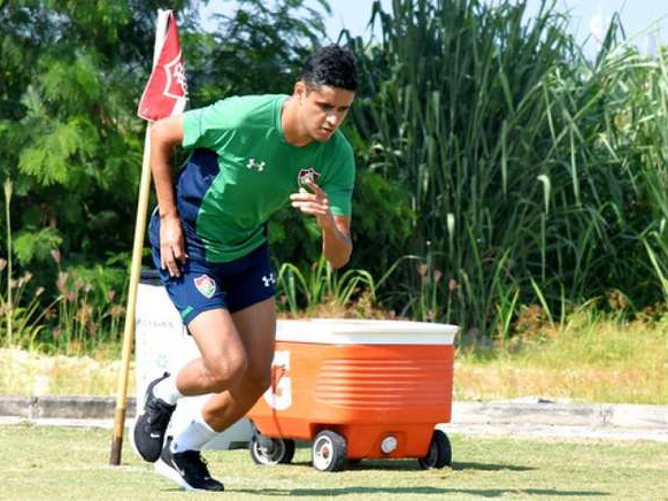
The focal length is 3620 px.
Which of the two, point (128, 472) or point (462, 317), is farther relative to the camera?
point (462, 317)

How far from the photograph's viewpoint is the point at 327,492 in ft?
51.0

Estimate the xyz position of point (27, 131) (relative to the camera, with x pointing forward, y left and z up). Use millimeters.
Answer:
(31362, 2661, 1031)

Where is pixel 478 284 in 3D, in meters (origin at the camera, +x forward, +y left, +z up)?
(34.69, -1.39, -0.33)

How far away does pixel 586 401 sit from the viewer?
81.6ft

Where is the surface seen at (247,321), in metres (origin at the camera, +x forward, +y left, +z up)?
(14.88, 0.35, -0.29)

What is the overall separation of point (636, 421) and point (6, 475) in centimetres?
745

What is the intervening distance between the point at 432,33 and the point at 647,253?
3.10 meters

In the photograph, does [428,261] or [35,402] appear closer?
[35,402]

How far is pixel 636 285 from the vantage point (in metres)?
36.6

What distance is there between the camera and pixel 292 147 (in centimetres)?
1433

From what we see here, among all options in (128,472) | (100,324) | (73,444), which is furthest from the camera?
(100,324)

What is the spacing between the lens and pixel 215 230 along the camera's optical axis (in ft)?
47.7

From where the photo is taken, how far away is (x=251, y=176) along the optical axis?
1423 cm

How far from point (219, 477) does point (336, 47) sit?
3.42 metres

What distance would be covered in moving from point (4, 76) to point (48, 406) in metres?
10.7

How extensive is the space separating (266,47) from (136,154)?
3410 mm

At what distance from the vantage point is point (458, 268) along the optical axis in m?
34.5

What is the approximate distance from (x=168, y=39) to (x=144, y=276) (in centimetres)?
128

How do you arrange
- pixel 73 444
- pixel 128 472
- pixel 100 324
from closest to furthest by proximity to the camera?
1. pixel 128 472
2. pixel 73 444
3. pixel 100 324

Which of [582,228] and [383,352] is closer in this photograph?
[383,352]

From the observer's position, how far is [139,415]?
16.3 meters

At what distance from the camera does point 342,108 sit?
46.0 feet
